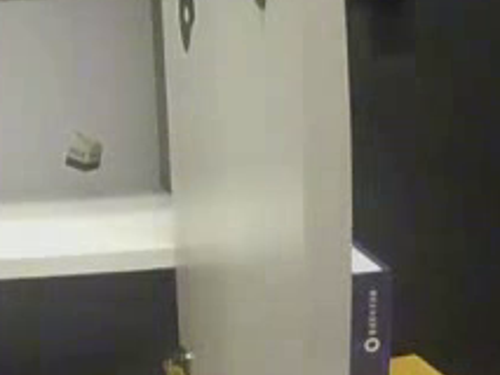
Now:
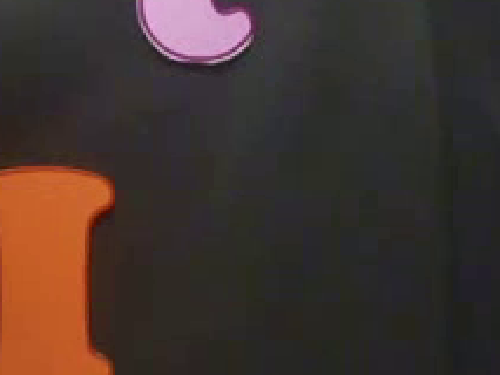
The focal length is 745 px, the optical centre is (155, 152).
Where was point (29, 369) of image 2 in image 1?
hidden
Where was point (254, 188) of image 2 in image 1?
out of view
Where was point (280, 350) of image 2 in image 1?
[443, 99]
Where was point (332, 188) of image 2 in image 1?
out of view
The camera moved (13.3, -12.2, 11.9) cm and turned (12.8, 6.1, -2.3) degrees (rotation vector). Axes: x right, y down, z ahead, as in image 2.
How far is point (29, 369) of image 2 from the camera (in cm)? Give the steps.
Same point in image 1: hidden, so can't triangulate
Depth ≈ 80.1 cm
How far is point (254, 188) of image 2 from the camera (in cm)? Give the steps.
Same point in image 1: out of view, so can't triangulate
Depth ≈ 88.1 cm
